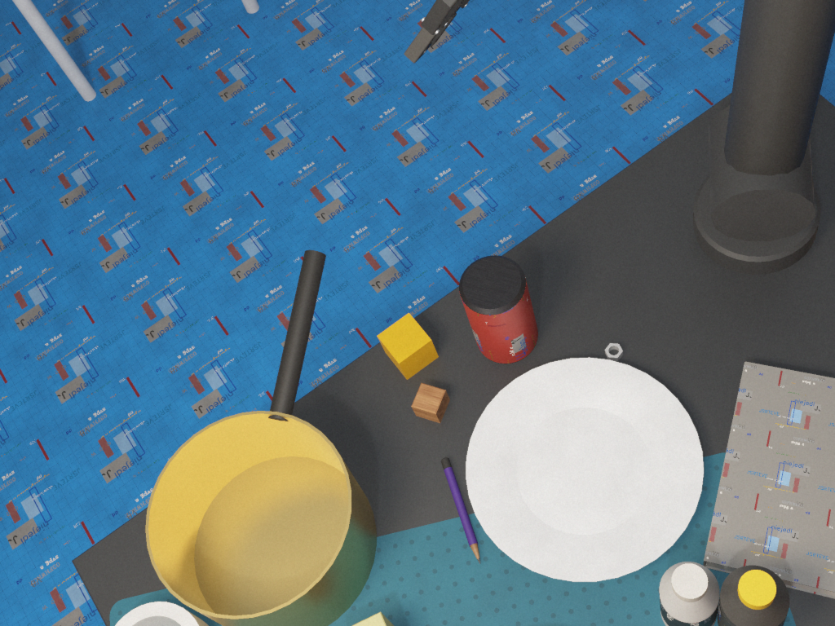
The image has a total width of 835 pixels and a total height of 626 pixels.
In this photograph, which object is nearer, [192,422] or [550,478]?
[550,478]

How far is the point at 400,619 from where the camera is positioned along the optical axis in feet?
3.694

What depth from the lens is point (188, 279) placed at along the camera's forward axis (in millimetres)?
2136

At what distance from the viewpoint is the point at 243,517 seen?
120.2 cm

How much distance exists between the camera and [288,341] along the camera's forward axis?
3.754ft

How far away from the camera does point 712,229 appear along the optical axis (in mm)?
1214

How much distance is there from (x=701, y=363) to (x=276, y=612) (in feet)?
1.607

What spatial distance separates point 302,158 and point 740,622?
143.5 centimetres

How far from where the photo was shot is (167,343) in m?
2.081

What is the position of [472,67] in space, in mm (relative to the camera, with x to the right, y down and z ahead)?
(105, -470, 2232)

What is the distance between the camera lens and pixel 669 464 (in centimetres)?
113.4

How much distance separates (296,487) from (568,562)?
29.2 cm

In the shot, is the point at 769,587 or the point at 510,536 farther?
the point at 510,536

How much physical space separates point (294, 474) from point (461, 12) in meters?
1.344

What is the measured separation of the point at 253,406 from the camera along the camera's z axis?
1990 millimetres

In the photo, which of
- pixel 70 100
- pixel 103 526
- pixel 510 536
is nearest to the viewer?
pixel 510 536

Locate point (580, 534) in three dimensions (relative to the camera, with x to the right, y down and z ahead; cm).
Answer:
(15.7, 21.4, 112.5)
